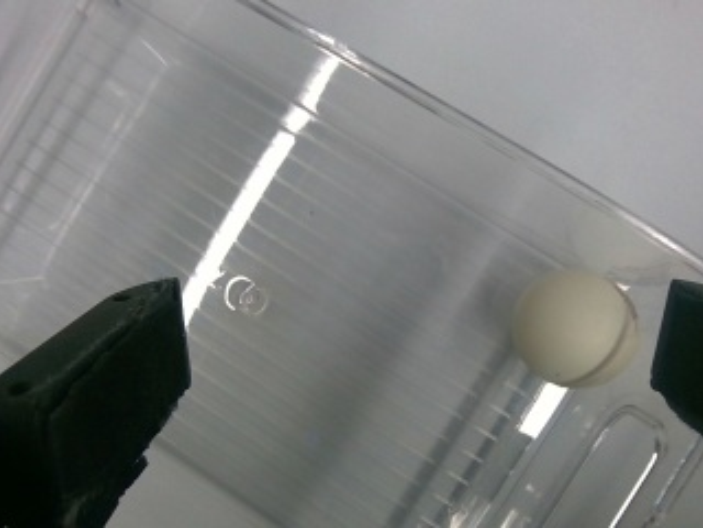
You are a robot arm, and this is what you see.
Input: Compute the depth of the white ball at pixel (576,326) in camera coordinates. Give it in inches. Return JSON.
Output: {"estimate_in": 5.6}
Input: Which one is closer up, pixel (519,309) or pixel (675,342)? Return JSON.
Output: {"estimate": "pixel (675,342)"}
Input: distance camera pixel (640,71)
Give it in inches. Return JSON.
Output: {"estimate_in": 7.1}
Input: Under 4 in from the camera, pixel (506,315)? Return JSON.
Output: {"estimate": false}
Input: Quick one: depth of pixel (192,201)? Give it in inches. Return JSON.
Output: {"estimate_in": 7.9}
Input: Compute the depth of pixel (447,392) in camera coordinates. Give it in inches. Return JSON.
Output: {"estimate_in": 7.4}
